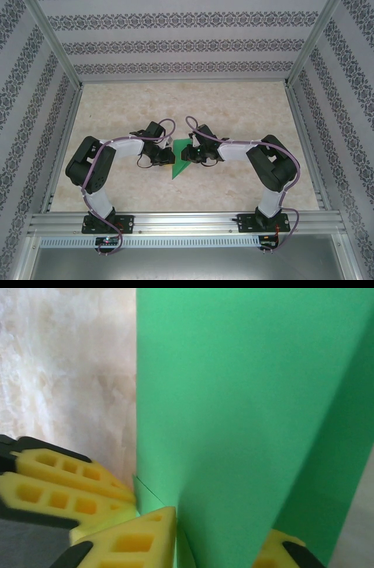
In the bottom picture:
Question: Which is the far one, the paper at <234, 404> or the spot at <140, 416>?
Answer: The spot at <140, 416>.

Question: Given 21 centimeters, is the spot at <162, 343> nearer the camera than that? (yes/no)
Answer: Yes.

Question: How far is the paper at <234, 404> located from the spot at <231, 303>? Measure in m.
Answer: Approximately 0.030 meters.

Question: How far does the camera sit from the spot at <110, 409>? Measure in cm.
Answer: Approximately 13.9 centimeters.

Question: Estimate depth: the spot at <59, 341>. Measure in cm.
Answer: Approximately 16.7 centimeters.

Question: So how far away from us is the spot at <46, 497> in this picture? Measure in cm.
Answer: Approximately 9.6 centimeters.

